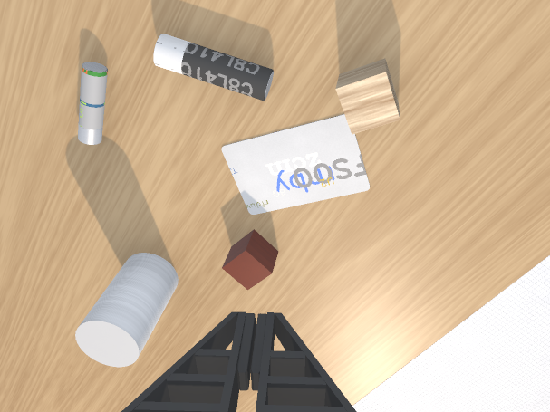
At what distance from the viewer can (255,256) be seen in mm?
318

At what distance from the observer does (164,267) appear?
0.361 metres

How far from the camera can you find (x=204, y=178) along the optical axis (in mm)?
321

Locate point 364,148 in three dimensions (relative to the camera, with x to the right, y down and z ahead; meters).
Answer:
(0.056, -0.036, 0.286)

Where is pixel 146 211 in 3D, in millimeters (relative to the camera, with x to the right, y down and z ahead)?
(-93, 4, 345)

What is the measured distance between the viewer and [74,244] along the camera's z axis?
1.232ft

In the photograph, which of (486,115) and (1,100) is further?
(1,100)

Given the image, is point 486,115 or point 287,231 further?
point 287,231

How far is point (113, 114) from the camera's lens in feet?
1.010

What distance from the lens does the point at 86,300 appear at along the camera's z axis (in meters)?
0.408

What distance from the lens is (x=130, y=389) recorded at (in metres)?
0.466

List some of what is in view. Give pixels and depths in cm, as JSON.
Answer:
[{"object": "cube", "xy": [368, 97], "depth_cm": 24.2}, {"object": "cylinder", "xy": [128, 311], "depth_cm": 31.8}, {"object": "card", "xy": [297, 166], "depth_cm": 30.1}, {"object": "battery", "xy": [213, 66], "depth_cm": 26.0}]

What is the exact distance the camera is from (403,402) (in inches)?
56.44

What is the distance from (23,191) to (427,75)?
0.294 m

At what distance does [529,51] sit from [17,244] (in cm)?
38.7

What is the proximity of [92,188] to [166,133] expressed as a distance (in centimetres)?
7.7

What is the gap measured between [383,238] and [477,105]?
0.351ft
